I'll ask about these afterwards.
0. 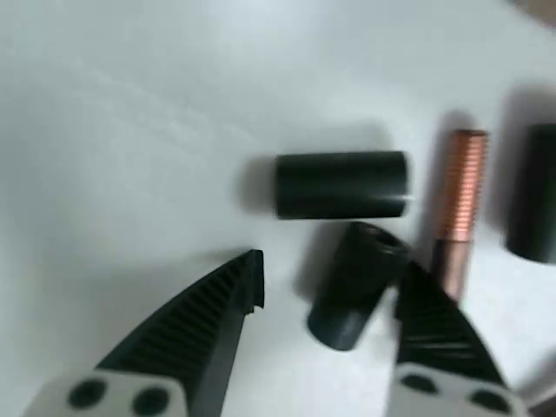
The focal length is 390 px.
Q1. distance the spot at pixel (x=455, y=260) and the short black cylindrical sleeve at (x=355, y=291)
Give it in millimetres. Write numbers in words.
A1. Twenty-seven millimetres.

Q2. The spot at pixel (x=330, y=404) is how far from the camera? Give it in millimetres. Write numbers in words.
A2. One hundred thirty millimetres.

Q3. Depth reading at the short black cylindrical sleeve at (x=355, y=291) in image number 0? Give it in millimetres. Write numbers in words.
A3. One hundred six millimetres.

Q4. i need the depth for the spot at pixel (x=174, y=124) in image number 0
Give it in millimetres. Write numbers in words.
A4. One hundred six millimetres.

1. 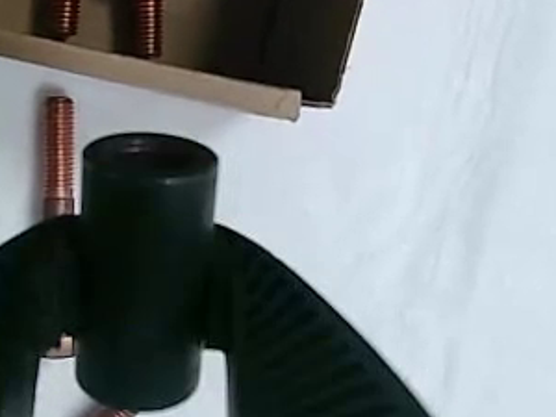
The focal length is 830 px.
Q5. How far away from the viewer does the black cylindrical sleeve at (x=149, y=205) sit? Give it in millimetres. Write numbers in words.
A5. One hundred twenty-one millimetres.

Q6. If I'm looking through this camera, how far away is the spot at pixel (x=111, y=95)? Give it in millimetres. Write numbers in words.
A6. Two hundred thirty-nine millimetres.

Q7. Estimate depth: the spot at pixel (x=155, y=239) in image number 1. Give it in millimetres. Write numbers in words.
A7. One hundred twenty-four millimetres.

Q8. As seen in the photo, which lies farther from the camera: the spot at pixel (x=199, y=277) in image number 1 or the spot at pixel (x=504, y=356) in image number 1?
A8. The spot at pixel (x=504, y=356) in image number 1.

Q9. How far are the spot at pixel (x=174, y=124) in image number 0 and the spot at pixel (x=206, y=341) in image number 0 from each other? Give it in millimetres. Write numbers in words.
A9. Fifty-seven millimetres.

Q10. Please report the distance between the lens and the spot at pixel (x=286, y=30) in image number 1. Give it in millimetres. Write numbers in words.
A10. Two hundred thirty-two millimetres.

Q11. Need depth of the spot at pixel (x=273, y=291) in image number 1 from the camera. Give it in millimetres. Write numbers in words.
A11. One hundred twenty-two millimetres.

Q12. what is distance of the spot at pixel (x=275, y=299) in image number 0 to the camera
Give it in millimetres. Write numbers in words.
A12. One hundred twenty millimetres.

